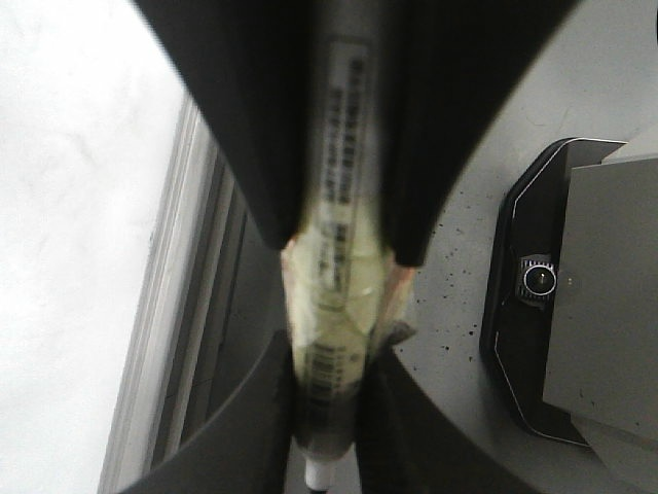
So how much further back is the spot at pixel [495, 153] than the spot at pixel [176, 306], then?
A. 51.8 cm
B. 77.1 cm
B
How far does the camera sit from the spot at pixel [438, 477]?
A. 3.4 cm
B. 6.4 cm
B
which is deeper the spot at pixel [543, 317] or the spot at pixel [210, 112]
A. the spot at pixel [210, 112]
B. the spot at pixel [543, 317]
B
